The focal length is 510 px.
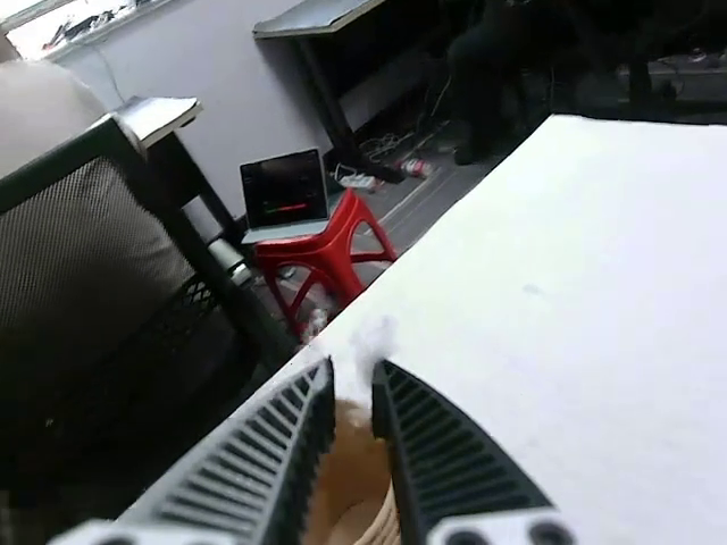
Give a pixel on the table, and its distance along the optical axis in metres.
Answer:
(545,295), 0.475 metres

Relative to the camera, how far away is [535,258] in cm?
51.7

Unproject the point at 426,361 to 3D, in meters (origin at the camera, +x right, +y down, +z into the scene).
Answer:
(0.057, 0.081, 0.470)

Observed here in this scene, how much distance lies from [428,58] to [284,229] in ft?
4.61

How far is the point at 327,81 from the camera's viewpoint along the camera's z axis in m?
2.17

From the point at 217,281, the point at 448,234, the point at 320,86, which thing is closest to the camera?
the point at 448,234

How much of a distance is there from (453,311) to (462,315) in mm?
11

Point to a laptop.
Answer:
(285, 191)

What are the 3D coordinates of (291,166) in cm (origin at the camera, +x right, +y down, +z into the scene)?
(-18.8, -27.4, 131.1)

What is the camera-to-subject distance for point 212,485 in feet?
0.28

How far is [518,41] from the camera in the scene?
5.491ft

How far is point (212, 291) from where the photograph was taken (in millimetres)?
811

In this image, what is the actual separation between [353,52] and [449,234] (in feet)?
6.15

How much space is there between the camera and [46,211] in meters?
0.57

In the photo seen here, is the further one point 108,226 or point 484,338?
point 108,226

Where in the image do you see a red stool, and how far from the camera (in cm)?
[324, 243], 128.5 cm

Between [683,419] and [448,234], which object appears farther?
[448,234]

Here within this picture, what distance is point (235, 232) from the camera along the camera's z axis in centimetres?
194.7

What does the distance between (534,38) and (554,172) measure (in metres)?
1.27

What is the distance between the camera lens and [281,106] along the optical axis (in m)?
2.18
